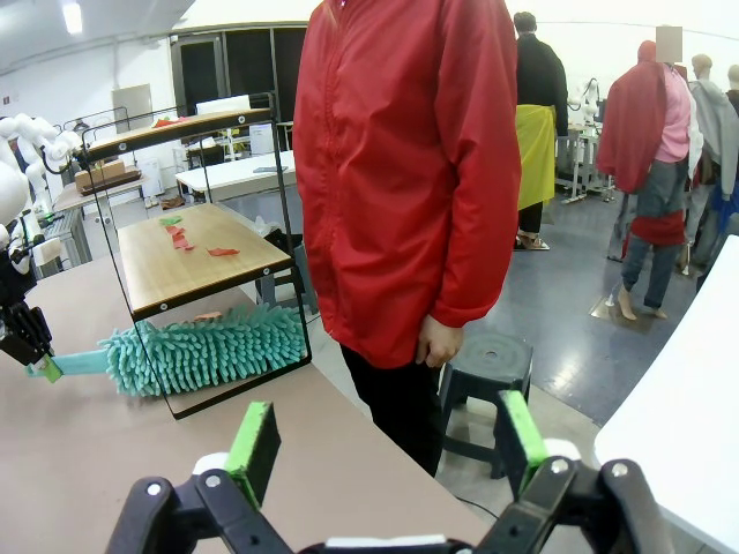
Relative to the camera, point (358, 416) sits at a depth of 48.2cm.
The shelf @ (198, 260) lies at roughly 52.1cm from the camera.
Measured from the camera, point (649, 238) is 177.6cm away.
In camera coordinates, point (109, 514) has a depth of 34.0cm.
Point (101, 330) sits 68.1cm from the camera.
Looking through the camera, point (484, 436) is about 142.0cm away.
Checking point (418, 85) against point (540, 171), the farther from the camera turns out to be point (540, 171).
